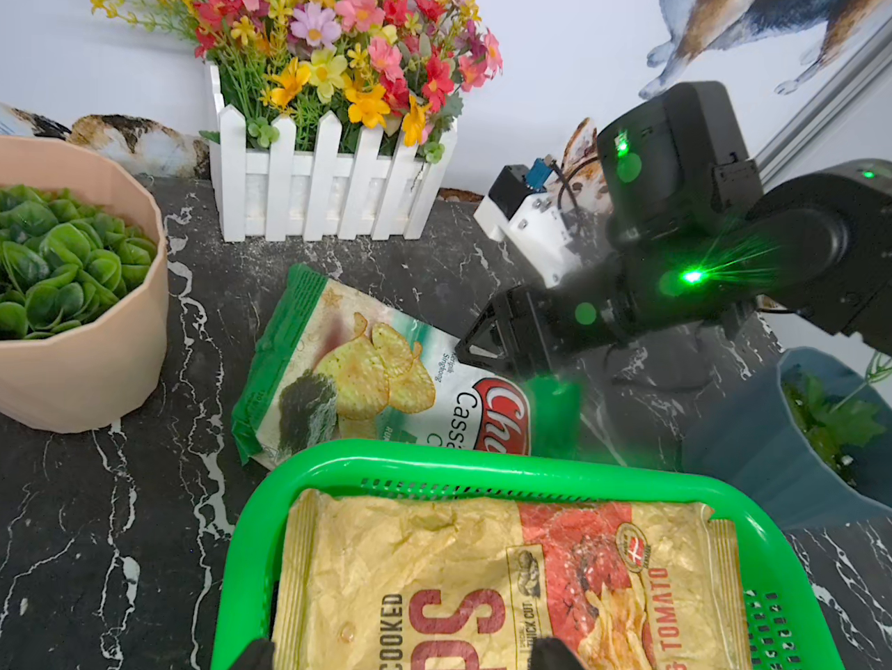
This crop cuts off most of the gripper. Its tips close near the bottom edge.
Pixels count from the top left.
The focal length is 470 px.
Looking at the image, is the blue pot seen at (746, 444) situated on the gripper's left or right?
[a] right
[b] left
[a] right

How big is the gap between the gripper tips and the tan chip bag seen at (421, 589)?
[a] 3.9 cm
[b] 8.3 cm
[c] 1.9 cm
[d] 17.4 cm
[d] 17.4 cm

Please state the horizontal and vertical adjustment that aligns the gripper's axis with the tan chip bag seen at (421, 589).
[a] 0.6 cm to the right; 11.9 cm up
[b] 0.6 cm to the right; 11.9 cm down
[b] 0.6 cm to the right; 11.9 cm down

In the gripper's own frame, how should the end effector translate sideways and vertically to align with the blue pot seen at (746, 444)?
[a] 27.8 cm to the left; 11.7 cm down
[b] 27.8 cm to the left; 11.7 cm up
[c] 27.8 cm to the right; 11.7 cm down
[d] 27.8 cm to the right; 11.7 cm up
[c] 27.8 cm to the right; 11.7 cm down

